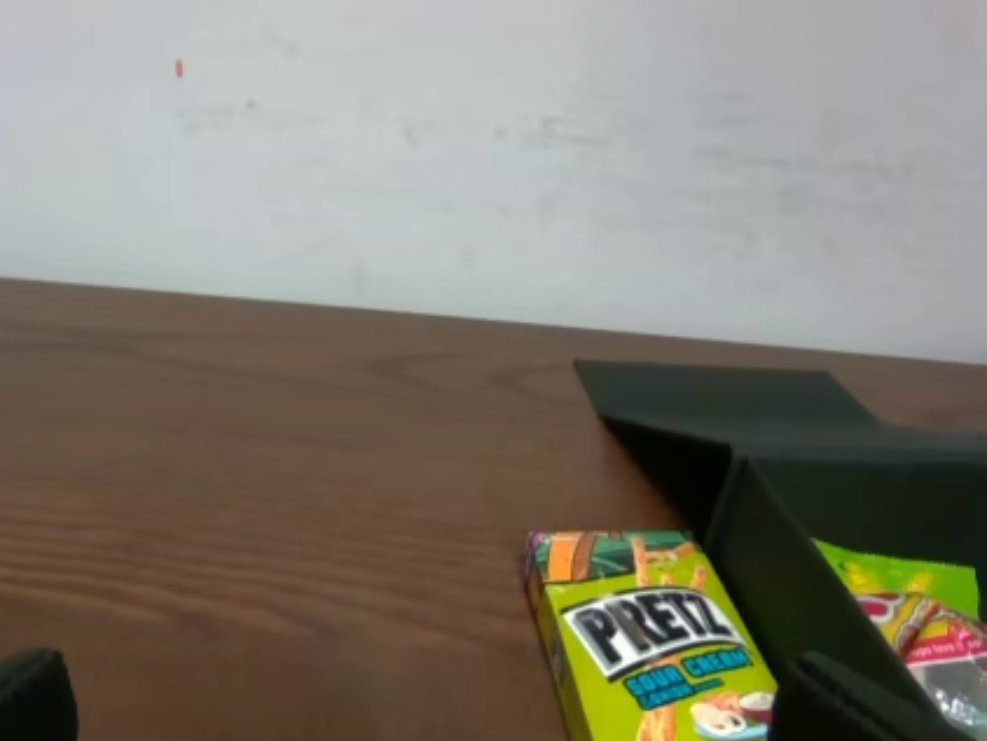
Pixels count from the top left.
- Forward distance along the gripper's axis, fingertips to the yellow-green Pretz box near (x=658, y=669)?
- 138 millimeters
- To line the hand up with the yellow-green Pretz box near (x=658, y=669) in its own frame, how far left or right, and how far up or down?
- 88 millimeters right, 130 millimeters down
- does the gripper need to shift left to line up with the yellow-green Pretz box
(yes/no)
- no
